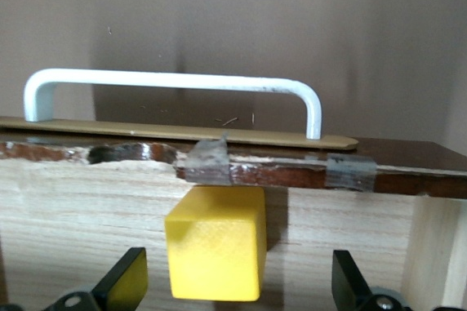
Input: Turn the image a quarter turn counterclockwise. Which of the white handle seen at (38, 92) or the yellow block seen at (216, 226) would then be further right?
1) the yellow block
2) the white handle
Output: 1) the yellow block
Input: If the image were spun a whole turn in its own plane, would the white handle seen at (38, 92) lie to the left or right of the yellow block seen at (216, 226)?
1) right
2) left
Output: 2) left
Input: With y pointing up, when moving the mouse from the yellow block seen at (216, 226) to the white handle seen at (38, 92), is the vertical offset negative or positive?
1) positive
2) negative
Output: 1) positive
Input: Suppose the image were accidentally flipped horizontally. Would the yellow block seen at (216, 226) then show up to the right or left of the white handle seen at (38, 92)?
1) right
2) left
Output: 2) left
